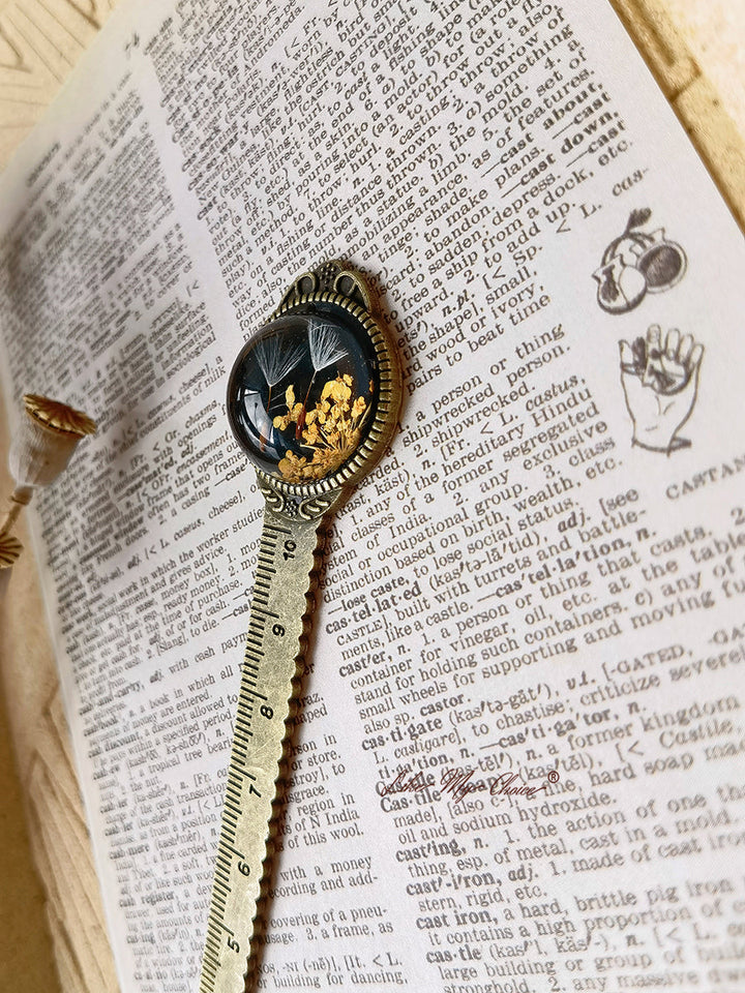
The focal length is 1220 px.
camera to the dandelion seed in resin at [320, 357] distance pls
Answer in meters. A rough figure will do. 0.15 m.
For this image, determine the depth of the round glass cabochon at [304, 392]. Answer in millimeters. 154 mm.
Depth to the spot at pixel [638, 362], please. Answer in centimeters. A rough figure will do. 13 cm.
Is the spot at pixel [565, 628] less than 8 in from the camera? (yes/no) Yes.
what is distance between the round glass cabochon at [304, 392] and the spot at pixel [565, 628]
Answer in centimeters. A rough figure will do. 4 cm.
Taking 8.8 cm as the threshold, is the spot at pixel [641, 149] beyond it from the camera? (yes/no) Yes.
